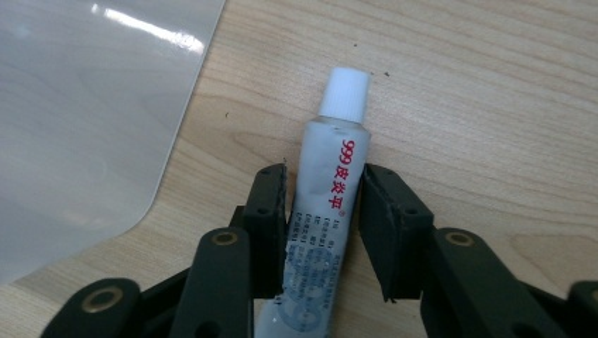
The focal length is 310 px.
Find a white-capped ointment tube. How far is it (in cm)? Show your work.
Position in the image: (295, 313)
Endpoints: (294, 200), (352, 213)
Apparent size = √((352 − 294)² + (213 − 200)²) = 59 px
True size ≈ 1.7 cm
Distance = focal length × true size ÷ apparent size = 310 × 1.7 ÷ 59 = 8.9 cm
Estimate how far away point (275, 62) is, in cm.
11.7
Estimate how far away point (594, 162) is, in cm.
10.8
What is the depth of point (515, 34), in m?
0.11
